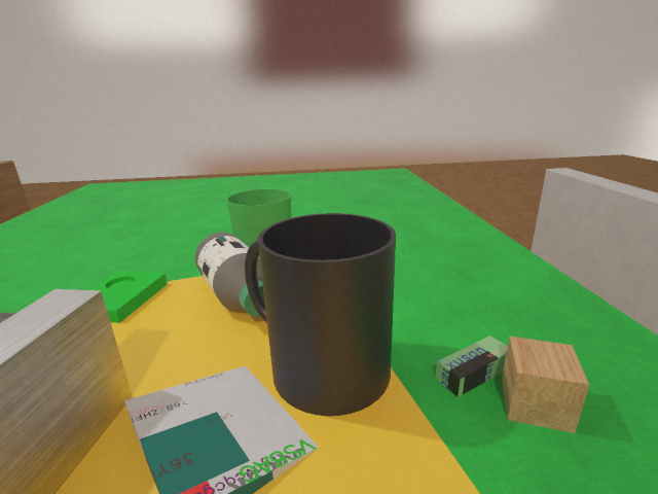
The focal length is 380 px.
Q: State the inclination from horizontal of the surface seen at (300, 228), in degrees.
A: 90 degrees
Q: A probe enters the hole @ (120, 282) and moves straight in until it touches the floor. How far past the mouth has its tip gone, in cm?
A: 0.5 cm
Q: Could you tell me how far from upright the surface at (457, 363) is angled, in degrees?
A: 90 degrees
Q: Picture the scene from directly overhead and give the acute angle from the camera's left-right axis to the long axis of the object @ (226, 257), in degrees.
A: 59 degrees
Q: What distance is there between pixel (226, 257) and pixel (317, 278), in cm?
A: 17.8 cm
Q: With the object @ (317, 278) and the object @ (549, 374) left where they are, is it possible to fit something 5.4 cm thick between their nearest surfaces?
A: yes
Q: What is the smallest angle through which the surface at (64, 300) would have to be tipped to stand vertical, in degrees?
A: 90 degrees
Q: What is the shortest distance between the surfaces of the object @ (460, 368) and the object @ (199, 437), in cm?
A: 10.4 cm
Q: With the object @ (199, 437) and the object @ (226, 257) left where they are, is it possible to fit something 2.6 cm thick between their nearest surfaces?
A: yes
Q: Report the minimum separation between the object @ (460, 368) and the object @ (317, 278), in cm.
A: 3.4 cm
